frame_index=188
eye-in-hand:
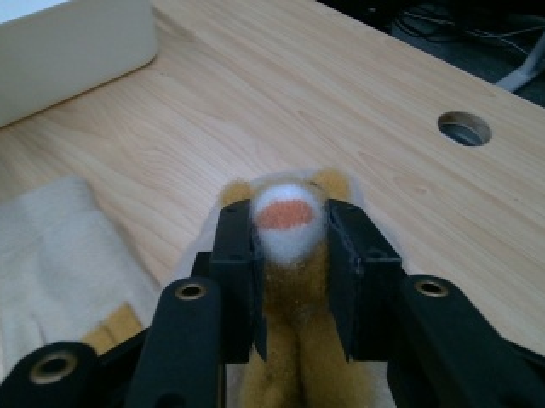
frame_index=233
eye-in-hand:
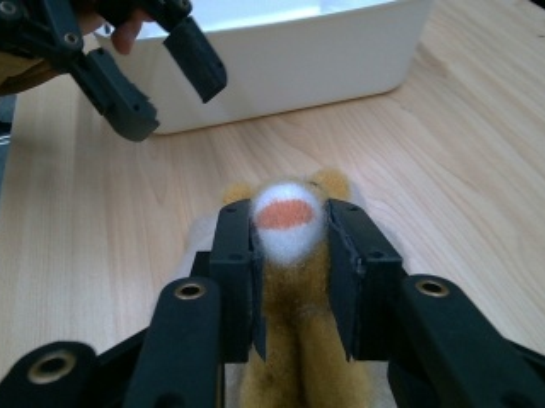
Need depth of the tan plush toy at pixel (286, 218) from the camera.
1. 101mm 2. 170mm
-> 1. 101mm
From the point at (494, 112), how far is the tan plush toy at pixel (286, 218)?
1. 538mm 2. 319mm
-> 2. 319mm
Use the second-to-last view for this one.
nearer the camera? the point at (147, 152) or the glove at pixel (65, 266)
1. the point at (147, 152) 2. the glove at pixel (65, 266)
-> 2. the glove at pixel (65, 266)
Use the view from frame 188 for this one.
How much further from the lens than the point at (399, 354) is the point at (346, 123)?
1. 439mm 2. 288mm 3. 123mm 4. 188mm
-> 2. 288mm
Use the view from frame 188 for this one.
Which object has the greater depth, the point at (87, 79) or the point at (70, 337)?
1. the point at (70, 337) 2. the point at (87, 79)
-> 2. the point at (87, 79)
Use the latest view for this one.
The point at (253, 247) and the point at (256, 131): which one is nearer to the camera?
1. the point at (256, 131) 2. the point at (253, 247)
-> 2. the point at (253, 247)
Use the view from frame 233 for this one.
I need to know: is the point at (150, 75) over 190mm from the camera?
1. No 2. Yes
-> 2. Yes
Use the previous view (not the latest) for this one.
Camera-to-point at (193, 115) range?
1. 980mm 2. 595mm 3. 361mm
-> 3. 361mm
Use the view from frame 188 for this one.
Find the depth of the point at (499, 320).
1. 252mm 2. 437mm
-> 1. 252mm
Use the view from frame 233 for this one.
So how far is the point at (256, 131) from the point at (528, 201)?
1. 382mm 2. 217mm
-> 2. 217mm
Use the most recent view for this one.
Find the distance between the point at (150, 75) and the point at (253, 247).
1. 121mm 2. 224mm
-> 2. 224mm
